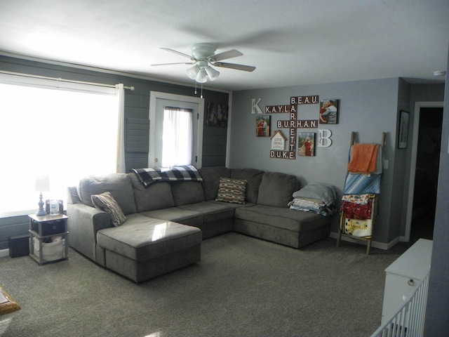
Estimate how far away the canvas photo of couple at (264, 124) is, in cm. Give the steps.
Opposite edges: (263, 114), (263, 137)
True size ≈ 39.3 cm
Size in pixels = 137 - 114 = 23 px
Focal length ≈ 350 px
Depth = focal length × true size / size in pixels = 350 × 39.3 / 23 = 598.0 cm
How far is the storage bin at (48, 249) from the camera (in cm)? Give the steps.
Opposite edges: (33, 249), (64, 249)
True size ≈ 34.5 cm
Size in pixels = 64 - 33 = 31 px
Depth = focal length × true size / size in pixels = 350 × 34.5 / 31 = 389.5 cm
